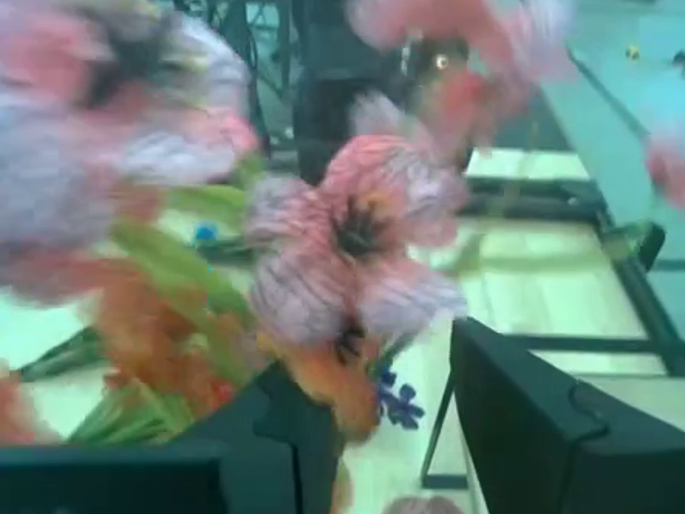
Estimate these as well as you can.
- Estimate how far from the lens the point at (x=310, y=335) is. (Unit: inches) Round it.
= 3
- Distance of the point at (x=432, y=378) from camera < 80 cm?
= yes
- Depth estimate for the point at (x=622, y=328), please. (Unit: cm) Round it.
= 52
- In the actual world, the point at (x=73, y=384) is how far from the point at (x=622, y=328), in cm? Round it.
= 55
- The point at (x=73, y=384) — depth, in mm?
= 458
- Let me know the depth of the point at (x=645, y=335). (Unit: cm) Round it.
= 52
